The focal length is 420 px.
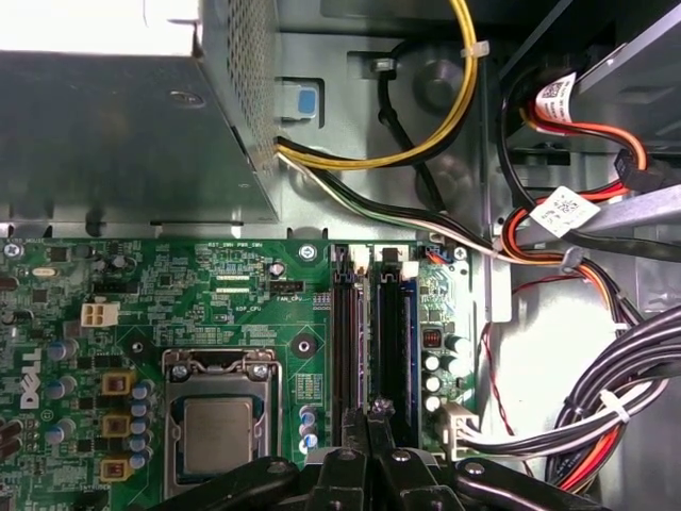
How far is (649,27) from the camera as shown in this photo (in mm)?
119

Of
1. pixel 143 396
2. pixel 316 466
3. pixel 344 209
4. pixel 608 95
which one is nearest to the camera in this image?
pixel 316 466

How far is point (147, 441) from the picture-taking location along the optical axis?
184mm

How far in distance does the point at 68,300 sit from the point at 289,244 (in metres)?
0.10

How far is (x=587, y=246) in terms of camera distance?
14.3cm

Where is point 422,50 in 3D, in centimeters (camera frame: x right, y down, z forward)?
(4.4, -11.0, 22.0)

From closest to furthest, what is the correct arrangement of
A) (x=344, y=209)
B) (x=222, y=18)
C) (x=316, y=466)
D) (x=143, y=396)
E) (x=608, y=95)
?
(x=222, y=18)
(x=316, y=466)
(x=608, y=95)
(x=143, y=396)
(x=344, y=209)

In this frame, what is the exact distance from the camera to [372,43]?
219 mm

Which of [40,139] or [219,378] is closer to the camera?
[40,139]

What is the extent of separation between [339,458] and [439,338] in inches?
4.26

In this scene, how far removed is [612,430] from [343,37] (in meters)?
0.21

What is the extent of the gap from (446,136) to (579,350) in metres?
0.14

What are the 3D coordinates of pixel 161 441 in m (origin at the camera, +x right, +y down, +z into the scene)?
(-0.079, 0.080, 0.185)

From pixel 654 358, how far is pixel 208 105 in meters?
0.16

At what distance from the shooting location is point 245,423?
18.6cm

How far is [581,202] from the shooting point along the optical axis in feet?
0.41

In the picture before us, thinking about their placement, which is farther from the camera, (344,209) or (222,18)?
(344,209)

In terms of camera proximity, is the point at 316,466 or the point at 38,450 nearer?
the point at 316,466

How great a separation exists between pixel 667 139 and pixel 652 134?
0.045 ft

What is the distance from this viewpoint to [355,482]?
85 mm

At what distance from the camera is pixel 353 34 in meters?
0.22

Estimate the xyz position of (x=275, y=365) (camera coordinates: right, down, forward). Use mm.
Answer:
(-29, 48, 193)

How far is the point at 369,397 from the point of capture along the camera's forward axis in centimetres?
19.0
